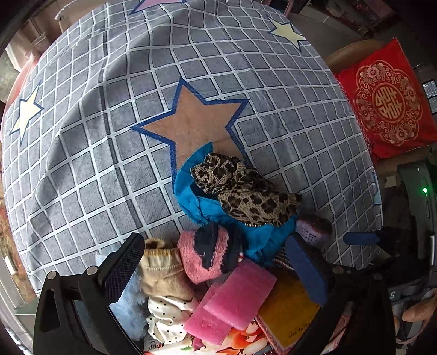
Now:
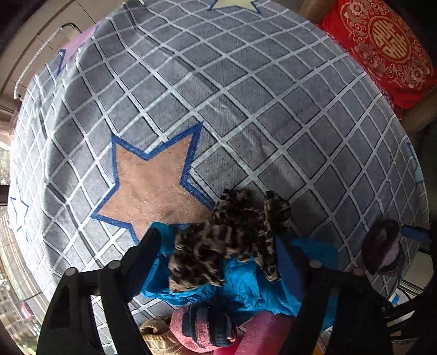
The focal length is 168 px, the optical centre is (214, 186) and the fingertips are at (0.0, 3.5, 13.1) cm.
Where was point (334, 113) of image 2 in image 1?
[324, 130]
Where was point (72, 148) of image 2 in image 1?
[135, 71]
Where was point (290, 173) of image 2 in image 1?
[291, 149]
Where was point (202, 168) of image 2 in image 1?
[242, 124]
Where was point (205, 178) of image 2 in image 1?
[242, 131]
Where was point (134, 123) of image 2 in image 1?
[202, 79]
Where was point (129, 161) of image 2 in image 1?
[190, 100]
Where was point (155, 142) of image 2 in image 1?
[214, 97]
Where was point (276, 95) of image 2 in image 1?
[294, 105]
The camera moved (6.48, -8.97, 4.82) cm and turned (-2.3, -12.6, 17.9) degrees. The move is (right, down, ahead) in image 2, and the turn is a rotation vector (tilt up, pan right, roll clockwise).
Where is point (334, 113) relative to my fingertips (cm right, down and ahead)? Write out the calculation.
In image 1: (324, 130)
Lens distortion: too large to triangulate
Estimated depth ≈ 14.4 cm
Right of the camera ≈ 13.9 cm
Down from the camera ≈ -8.4 cm
Offset = (right, down, depth) - fingertips = (13.9, -8.4, 14.4) - (0.0, 3.5, 13.1) = (13.9, -11.9, 1.3) cm
Between the fingers? no
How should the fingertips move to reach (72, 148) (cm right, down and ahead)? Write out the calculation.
In image 1: (135, 71)
Lens distortion: too large to triangulate
Estimated depth ≈ 15.6 cm
Right of the camera ≈ -18.5 cm
Down from the camera ≈ -5.0 cm
Offset = (right, down, depth) - fingertips = (-18.5, -5.0, 15.6) - (0.0, 3.5, 13.1) = (-18.5, -8.5, 2.5) cm
Between the fingers? no
